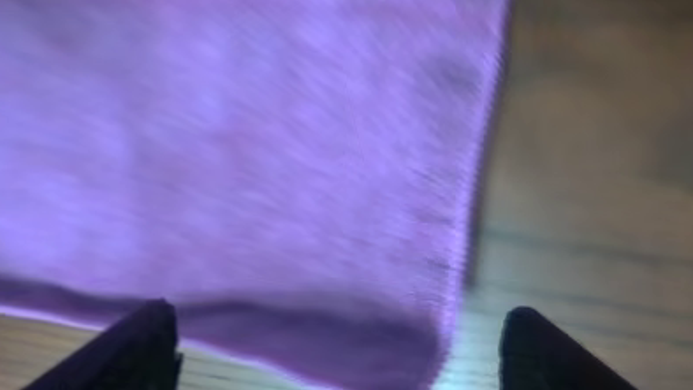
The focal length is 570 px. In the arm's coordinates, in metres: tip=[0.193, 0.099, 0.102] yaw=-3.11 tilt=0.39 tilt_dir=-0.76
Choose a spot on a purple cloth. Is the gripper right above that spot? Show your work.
Purple cloth: at (180, 9)
Spot straight below the gripper: (430, 193)
Gap right in the picture ≈ -0.100 m
Gap up in the picture ≈ 0.066 m
Picture right, in the arm's axes = (cos(yaw), sin(yaw)) = (cos(-3.11), sin(-3.11)) = (-1.000, -0.032)
Picture up, in the arm's axes = (-sin(yaw), cos(yaw)) = (0.032, -1.000)
Move = gap right · picture right + gap up · picture up = -0.100 · (-1.000, -0.032) + 0.066 · (0.032, -1.000) = (0.102, -0.063) m
Goal = tip + move = (0.193, 0.099) + (0.102, -0.063) = (0.295, 0.036) m
Length of the move = √(0.102² + (-0.063)²) = 0.120 m
Lined up (within 0.02 m)? 0.120 ≥ 0.02, so no
